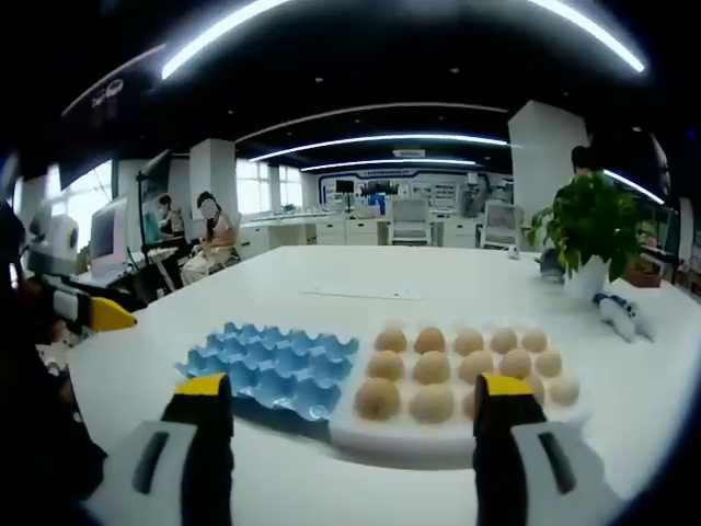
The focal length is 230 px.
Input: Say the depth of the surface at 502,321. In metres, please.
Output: 0.362
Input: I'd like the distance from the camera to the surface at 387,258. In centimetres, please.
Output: 86.3
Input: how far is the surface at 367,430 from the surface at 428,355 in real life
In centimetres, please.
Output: 11.0
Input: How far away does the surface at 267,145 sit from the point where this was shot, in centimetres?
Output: 461.0
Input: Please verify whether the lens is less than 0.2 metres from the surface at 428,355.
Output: No.
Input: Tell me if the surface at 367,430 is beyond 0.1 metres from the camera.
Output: Yes.
